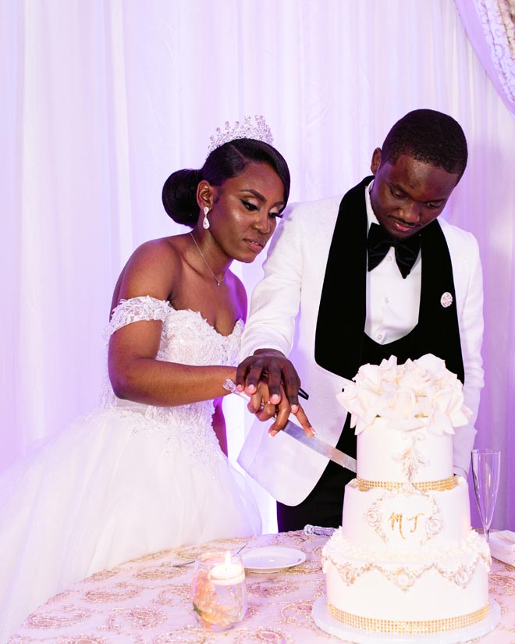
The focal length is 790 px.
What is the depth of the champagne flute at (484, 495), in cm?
171.0
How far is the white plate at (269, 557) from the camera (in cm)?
175.6
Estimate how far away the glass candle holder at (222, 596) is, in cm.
135.7
